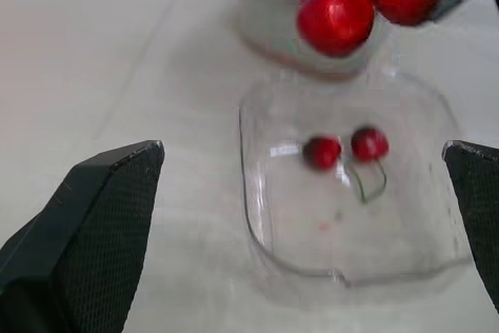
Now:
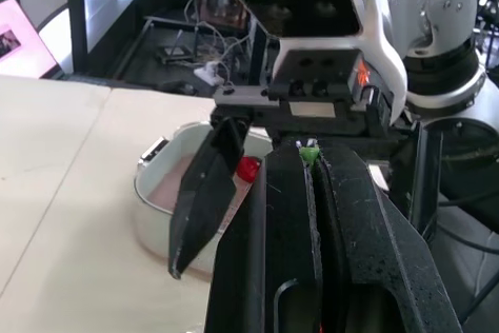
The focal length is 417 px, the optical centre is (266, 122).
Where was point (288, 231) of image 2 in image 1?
on the gripper
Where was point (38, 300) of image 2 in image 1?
[163, 76]
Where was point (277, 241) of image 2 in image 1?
on the gripper
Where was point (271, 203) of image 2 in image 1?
on the gripper
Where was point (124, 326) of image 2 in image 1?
[230, 98]
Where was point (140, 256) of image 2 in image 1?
[244, 52]
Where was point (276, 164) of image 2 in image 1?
on the gripper
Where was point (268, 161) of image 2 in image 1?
on the gripper
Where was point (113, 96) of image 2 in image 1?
out of view
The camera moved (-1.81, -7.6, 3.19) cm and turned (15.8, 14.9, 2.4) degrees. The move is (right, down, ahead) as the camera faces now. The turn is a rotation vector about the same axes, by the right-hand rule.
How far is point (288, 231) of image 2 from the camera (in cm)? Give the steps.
Same point in image 1: it moves with the camera, so can't triangulate
Depth by eye ≈ 6.3 cm
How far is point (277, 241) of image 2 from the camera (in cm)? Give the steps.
Same point in image 1: it moves with the camera, so can't triangulate
Depth by eye ≈ 6.2 cm
